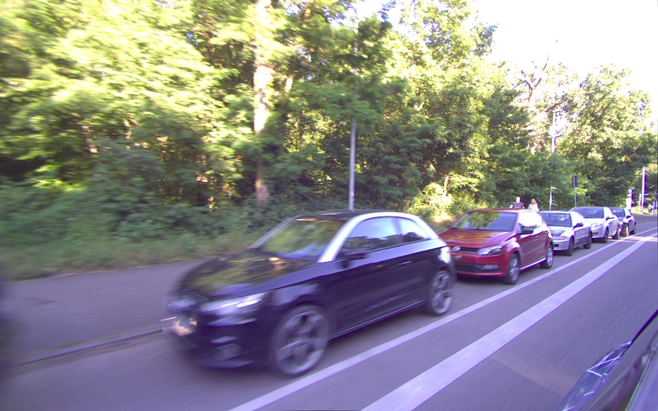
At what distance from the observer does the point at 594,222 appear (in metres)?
13.9

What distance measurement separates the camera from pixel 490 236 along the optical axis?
6550 millimetres

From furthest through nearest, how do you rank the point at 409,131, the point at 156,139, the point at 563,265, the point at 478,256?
the point at 409,131, the point at 156,139, the point at 563,265, the point at 478,256

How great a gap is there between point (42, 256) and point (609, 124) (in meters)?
54.5

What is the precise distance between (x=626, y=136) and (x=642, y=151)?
324 cm

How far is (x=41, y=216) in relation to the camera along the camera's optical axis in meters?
6.79

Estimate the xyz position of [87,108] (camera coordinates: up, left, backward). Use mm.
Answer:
(2186, 5783, -8290)

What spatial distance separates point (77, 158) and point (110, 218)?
3.95 meters

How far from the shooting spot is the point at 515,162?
24938 mm

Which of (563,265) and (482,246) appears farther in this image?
(563,265)

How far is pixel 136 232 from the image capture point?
24.6ft

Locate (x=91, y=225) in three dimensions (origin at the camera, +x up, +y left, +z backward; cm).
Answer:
(-49, 500, -729)

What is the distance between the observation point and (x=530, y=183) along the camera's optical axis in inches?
1060

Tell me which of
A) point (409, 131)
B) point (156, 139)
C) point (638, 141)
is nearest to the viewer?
point (156, 139)

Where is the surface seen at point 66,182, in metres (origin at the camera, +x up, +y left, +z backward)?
(0.57, 7.82, -10.31)

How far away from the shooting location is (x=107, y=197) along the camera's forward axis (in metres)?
8.10

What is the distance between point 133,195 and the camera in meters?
8.70

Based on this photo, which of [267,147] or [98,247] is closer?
[98,247]

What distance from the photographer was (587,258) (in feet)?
31.1

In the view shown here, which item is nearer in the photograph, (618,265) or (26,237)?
(26,237)

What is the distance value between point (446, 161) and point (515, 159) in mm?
6935

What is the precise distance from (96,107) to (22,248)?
3.65m

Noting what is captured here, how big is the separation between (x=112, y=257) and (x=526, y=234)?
8332 millimetres
